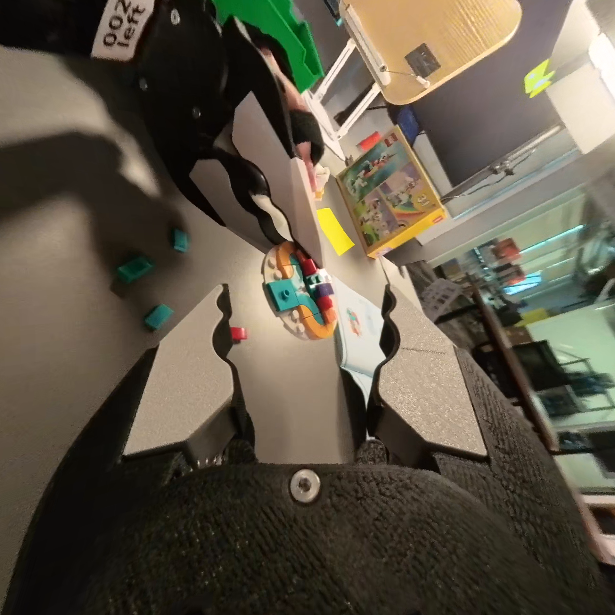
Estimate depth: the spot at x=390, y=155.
around 469 millimeters
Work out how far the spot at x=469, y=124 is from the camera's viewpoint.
around 1672 millimeters
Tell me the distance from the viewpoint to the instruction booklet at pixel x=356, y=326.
around 329 millimeters
